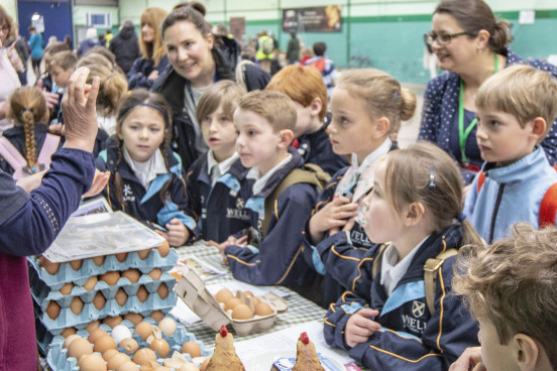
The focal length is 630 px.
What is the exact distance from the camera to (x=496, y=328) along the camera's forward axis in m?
1.06

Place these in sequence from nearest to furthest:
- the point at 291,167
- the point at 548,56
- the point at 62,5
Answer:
the point at 291,167 < the point at 548,56 < the point at 62,5

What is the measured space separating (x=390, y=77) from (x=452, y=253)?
117cm

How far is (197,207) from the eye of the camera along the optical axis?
334cm

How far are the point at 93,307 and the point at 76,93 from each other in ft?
2.16

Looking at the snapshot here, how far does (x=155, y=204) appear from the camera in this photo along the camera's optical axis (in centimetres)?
320

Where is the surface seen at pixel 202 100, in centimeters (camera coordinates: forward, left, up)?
(324, 39, 44)

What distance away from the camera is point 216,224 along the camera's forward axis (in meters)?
2.98

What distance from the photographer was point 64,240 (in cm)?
191

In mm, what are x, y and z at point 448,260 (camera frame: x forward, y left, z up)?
(1623, -439, -194)

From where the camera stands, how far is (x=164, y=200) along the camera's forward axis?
317cm

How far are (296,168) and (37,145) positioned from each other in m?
1.90

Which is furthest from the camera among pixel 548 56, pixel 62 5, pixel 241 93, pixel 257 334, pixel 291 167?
pixel 62 5

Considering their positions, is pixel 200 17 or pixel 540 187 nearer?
pixel 540 187

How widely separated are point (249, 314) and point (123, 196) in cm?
147

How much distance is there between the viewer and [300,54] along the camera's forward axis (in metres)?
14.0

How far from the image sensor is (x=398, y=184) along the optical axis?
1.70 metres

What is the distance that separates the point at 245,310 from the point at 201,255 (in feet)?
2.90

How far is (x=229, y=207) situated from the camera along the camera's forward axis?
293 cm

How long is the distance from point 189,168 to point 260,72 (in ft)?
2.36

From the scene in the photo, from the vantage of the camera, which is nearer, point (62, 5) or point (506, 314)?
point (506, 314)

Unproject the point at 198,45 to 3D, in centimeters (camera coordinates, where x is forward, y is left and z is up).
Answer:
(350, 44, 77)

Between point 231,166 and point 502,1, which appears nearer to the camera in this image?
point 231,166
